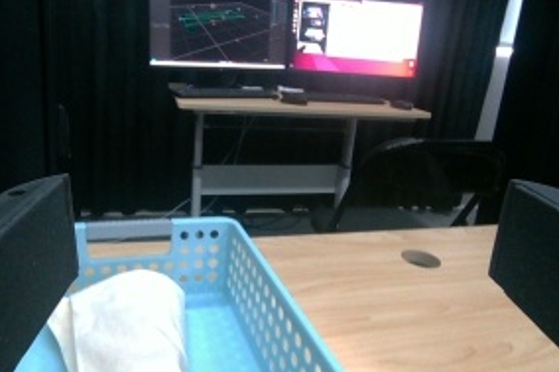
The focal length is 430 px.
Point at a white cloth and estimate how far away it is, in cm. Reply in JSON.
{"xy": [117, 323], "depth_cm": 31.4}
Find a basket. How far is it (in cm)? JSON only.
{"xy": [256, 349], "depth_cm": 35.3}
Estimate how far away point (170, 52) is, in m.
1.771
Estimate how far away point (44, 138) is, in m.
1.434
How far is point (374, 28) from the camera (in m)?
1.929
